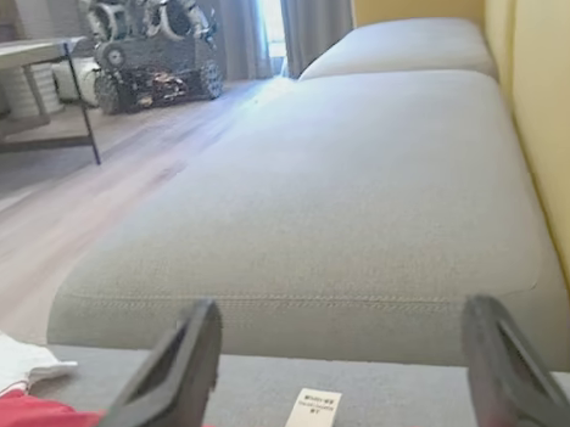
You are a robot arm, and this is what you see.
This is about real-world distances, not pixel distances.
[INFO] spatial distance the spot at pixel (x=376, y=393) to the spot at pixel (x=101, y=335): 35.8 centimeters
[INFO] sensor-to-spot at pixel (x=307, y=114) distance: 114.7 centimeters
[INFO] the spot at pixel (x=101, y=335) camera distance: 63.0 centimeters
[INFO] camera-nearest of the spot at pixel (x=448, y=284) and the spot at pixel (x=376, y=393): the spot at pixel (x=376, y=393)
[INFO] spatial distance the spot at pixel (x=307, y=114) to the spot at pixel (x=467, y=145): 35.7 centimeters
[INFO] the spot at pixel (x=94, y=45) / the spot at pixel (x=448, y=284) distance: 335.8 centimeters
